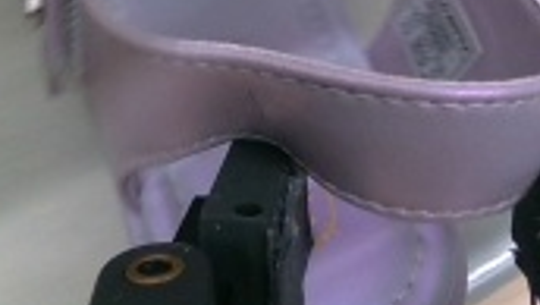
> How much distance separates the camera from the spot at column 14, row 4? Roughly is fine. Use a full sentence.
The spot at column 14, row 4 sits 164 millimetres from the camera.
> Which is the more faraway one, the spot at column 1, row 124 or the spot at column 233, row 227? Use a full sentence.
Comparing how far the spot at column 1, row 124 and the spot at column 233, row 227 are from the camera, the farther is the spot at column 1, row 124.
> does the camera sit more than 200 millimetres from the spot at column 58, row 281
Reply YES or NO.
NO
> The spot at column 111, row 196 is how far from the camera? Roughly is fine. Use a full sentence.
From where the picture was taken, the spot at column 111, row 196 is about 138 millimetres away.
> Give the depth of the spot at column 36, row 92 relative to the camera. Roughly is fine. Use a full sentence.
The estimated depth of the spot at column 36, row 92 from the camera is 155 millimetres.
> Between the spot at column 36, row 92 and the spot at column 1, row 124, how far is it? Roughly is fine. Use a full sentence.
As the crow flies, the spot at column 1, row 124 to the spot at column 36, row 92 is 10 millimetres.
> What distance is there between the spot at column 233, row 227 and the spot at column 111, row 196? Roughly is fine. Use a full sentence.
The real-world distance between the spot at column 233, row 227 and the spot at column 111, row 196 is approximately 67 millimetres.
> how far away is the spot at column 70, row 290 from the camera in this shot
Roughly is fine. Use a full sentence.
The z-distance from the camera to the spot at column 70, row 290 is 138 millimetres.
